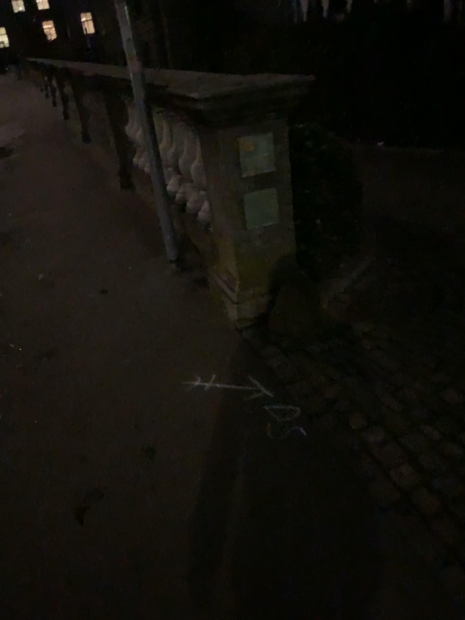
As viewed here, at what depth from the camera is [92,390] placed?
7.36 ft

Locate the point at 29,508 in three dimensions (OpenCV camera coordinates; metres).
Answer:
(-0.67, 0.68, 1.71)

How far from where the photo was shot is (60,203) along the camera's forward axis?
4.99 metres

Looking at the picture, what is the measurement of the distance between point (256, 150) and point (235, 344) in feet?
2.90

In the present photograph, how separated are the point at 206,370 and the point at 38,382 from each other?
784 millimetres

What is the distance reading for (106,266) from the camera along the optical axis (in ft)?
11.3

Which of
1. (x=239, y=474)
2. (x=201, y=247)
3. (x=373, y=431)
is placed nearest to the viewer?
(x=239, y=474)

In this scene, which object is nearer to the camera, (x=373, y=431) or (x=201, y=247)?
(x=373, y=431)

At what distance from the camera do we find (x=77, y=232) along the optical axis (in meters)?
4.15

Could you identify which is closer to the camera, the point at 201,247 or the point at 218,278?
the point at 218,278

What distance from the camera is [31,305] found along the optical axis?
3102 mm

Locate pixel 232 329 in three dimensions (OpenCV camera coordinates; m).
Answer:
(0.01, 0.13, 2.50)

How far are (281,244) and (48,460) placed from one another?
1.41 metres

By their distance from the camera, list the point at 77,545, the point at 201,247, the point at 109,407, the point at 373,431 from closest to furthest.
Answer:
1. the point at 77,545
2. the point at 373,431
3. the point at 109,407
4. the point at 201,247

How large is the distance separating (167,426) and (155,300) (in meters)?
1.07

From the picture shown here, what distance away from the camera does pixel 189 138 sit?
350cm

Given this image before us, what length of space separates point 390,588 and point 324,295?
1.79 metres

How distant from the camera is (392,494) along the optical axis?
159cm

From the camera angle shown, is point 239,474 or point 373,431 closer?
point 239,474

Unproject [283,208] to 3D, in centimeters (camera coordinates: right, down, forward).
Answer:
(25, -45, 245)

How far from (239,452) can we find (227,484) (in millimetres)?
145

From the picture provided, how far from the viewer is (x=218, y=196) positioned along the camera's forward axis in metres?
2.47

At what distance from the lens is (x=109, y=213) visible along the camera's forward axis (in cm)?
448
